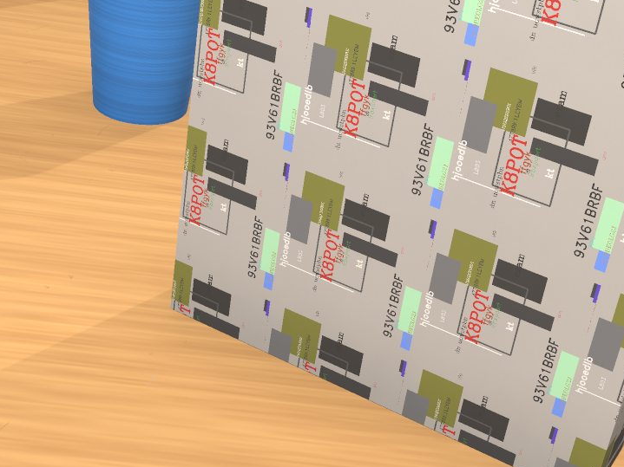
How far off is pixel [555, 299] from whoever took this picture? 37cm
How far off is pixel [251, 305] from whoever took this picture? 43cm
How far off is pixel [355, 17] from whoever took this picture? 37cm
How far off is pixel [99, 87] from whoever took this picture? 58cm
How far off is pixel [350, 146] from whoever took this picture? 39cm
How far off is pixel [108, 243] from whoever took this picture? 49cm
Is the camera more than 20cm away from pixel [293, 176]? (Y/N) Y
